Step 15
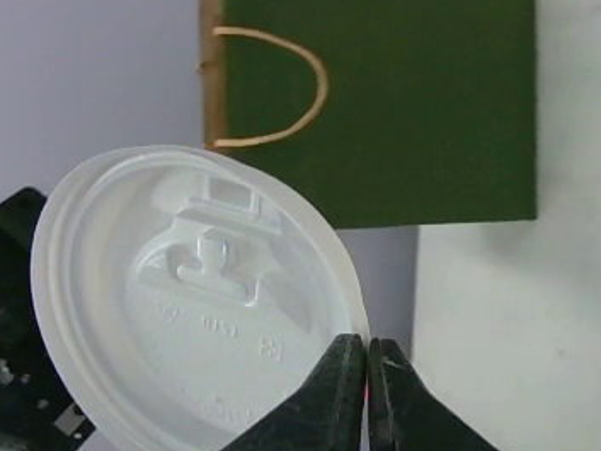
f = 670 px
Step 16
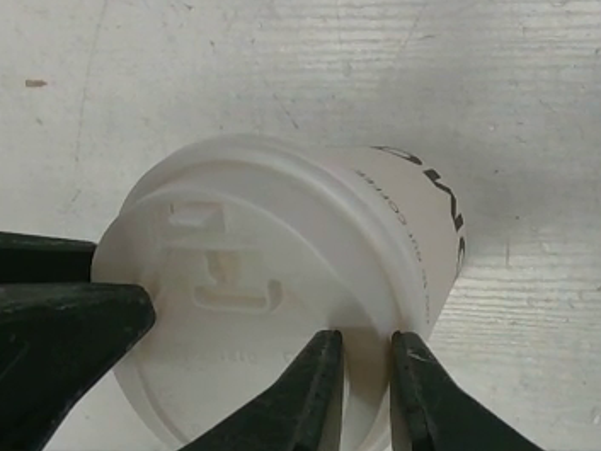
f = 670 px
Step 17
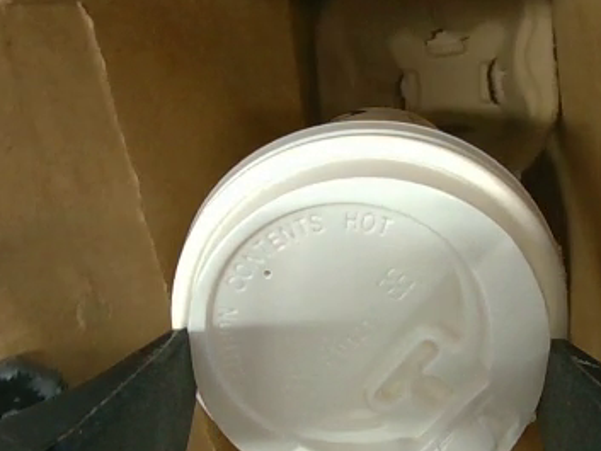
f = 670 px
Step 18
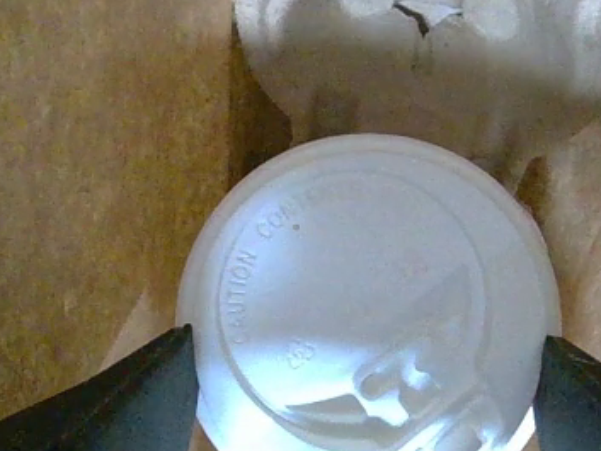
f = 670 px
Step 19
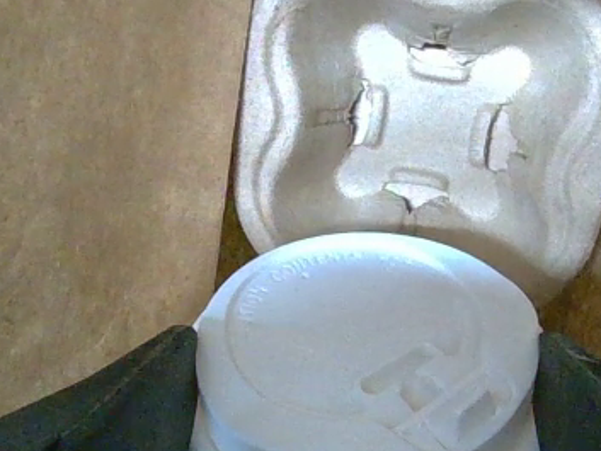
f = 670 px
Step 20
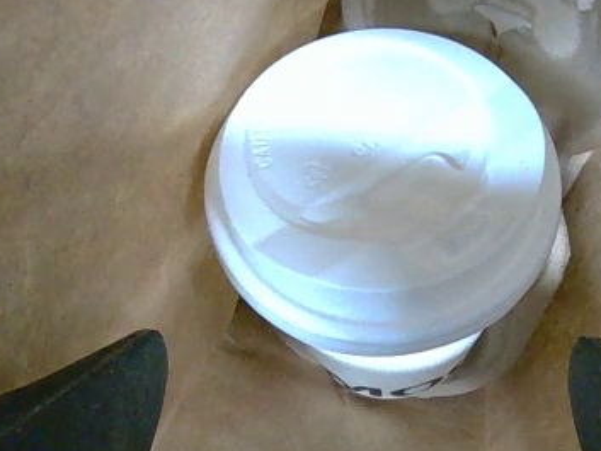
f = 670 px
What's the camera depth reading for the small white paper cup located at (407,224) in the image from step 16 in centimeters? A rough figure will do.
16
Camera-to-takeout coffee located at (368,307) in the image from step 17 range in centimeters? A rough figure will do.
14
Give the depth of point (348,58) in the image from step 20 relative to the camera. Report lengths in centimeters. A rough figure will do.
16
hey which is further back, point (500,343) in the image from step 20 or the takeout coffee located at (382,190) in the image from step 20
point (500,343) in the image from step 20
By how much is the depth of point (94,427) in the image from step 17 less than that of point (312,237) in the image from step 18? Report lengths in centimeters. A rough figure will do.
4
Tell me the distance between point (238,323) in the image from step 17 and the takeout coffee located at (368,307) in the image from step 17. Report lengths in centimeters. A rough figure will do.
3
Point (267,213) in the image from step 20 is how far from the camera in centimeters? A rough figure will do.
15
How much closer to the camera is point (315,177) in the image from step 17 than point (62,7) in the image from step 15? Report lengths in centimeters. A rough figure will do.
58
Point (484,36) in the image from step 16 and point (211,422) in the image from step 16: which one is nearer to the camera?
point (211,422) in the image from step 16
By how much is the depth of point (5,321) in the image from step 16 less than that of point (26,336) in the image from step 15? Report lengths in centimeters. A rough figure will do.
18
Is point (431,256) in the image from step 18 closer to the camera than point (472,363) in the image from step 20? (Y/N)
Y
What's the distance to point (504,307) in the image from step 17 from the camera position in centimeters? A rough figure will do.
13
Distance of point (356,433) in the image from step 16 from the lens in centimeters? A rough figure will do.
15
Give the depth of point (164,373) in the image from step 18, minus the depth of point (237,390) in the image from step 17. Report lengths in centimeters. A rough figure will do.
-2
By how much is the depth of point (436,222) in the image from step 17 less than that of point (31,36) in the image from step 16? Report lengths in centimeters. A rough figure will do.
19
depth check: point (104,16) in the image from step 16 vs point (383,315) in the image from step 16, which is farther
point (104,16) in the image from step 16
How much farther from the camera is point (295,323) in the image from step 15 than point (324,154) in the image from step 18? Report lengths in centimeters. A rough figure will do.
3
